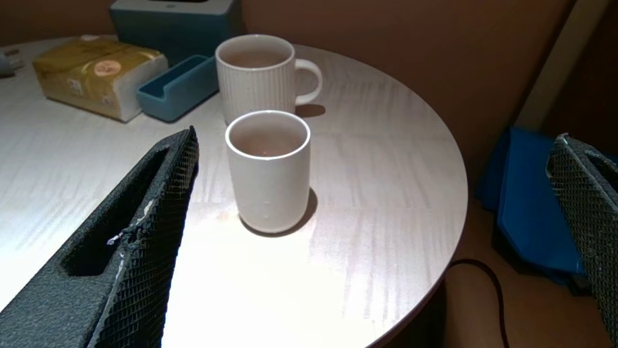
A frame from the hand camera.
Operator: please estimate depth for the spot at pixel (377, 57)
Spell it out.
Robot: Seven hundred sixty-three millimetres.
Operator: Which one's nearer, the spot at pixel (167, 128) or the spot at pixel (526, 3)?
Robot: The spot at pixel (167, 128).
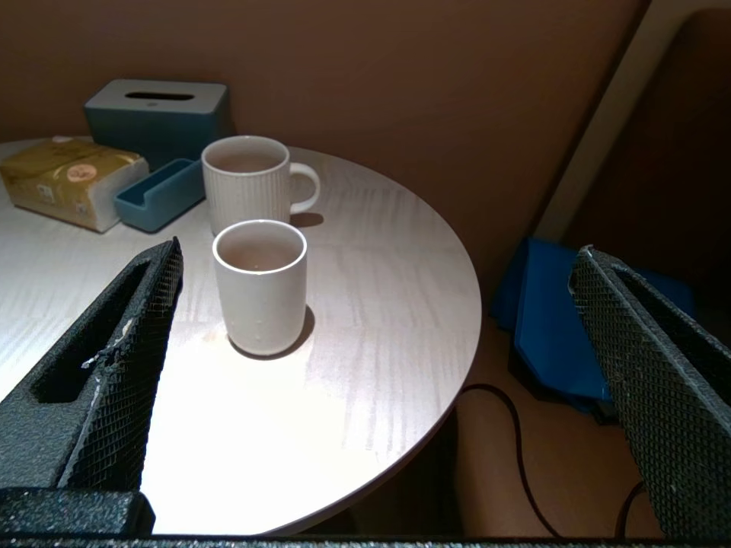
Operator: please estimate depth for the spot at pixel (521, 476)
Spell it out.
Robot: Six hundred eighty millimetres.
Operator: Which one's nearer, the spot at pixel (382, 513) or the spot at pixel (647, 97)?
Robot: The spot at pixel (647, 97).
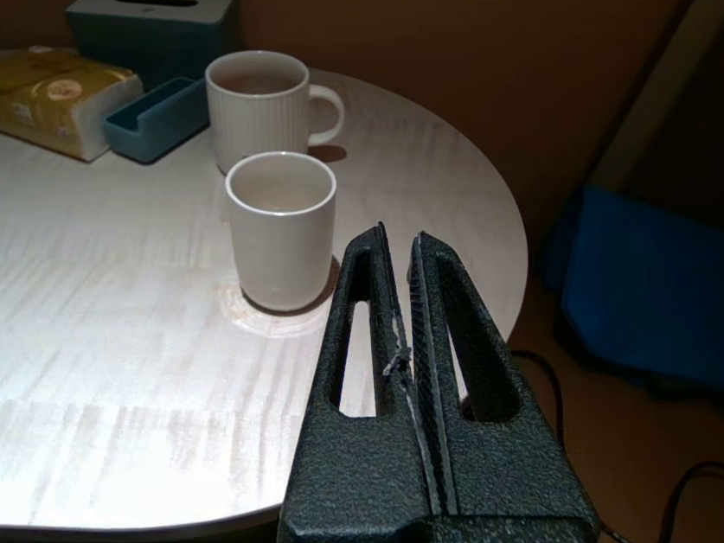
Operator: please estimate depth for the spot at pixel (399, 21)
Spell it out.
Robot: Six hundred eighty-one millimetres.
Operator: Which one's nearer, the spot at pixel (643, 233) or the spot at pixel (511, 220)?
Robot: The spot at pixel (511, 220).
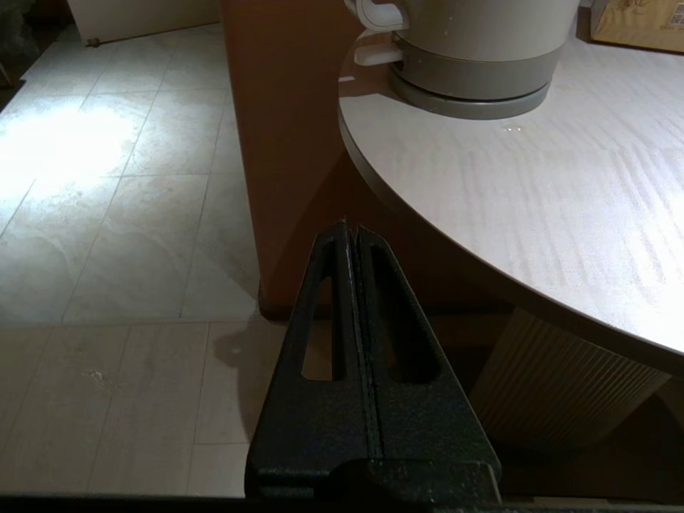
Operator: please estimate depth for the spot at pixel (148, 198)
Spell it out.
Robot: One thousand three hundred thirty-four millimetres.
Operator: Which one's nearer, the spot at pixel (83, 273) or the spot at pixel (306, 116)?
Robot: The spot at pixel (306, 116).
